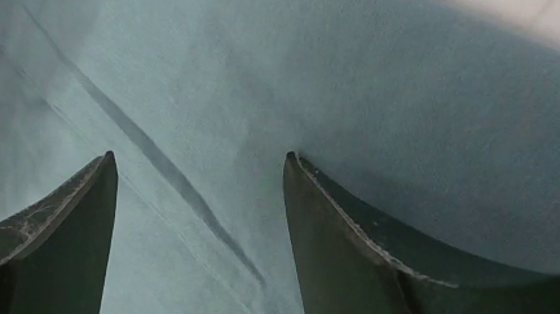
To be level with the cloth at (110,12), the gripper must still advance 94 mm.
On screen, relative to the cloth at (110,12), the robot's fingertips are lower.
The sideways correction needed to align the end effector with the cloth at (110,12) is 40 mm to the left.
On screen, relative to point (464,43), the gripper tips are lower.
